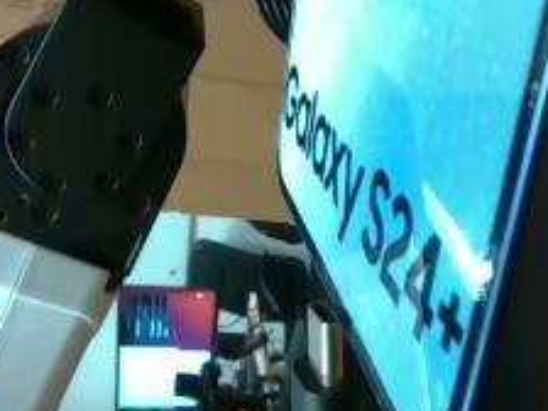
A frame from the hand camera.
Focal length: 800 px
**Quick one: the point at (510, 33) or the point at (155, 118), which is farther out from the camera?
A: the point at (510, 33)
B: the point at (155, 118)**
B

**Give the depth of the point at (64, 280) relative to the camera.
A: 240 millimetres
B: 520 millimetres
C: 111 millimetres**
A

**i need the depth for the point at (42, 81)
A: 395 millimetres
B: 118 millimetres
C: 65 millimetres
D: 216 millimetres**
D

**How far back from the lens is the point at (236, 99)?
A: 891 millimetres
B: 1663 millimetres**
A

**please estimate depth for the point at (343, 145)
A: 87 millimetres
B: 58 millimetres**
A

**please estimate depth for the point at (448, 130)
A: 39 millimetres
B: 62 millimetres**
B

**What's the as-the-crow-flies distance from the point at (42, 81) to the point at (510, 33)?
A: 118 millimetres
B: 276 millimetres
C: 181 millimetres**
C

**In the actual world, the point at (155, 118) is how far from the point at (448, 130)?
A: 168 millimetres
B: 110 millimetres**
A

